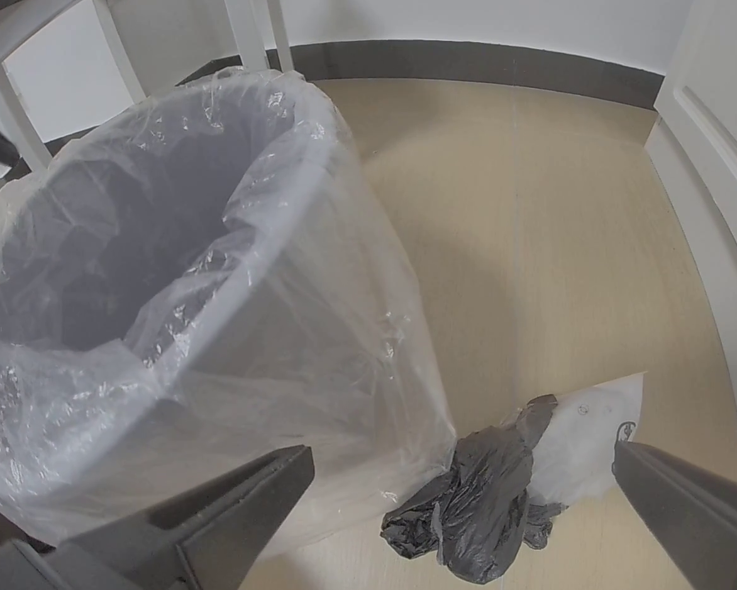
Prompt: How far is the spot at pixel (641, 32) from where the picture was taken (m)?
Response: Close to 0.396 meters.

Prompt: How far from the camera would you say the spot at pixel (468, 447) is (m)?
Response: Looks like 0.184 meters.

Prompt: Say how much deeper the spot at pixel (429, 95) sits than the spot at pixel (543, 425). In m, please.
Response: By about 0.432 meters.

Prompt: Compare the depth of the spot at pixel (518, 254) and the spot at pixel (648, 399); which is closer to the camera?
Response: The spot at pixel (648, 399), by the look of it.

Prompt: Let me check the distance from the spot at pixel (648, 399) to the spot at pixel (466, 273). In m, please.
Response: Somewhere around 0.240 meters.

Prompt: Taking depth into account, what's the distance between the spot at pixel (429, 95) and the spot at pixel (518, 254) (m)?
Response: Estimated: 0.470 meters.

Prompt: Give me the range from the camera to the spot at pixel (466, 273). In m, please.
Response: 0.358 meters, roughly.

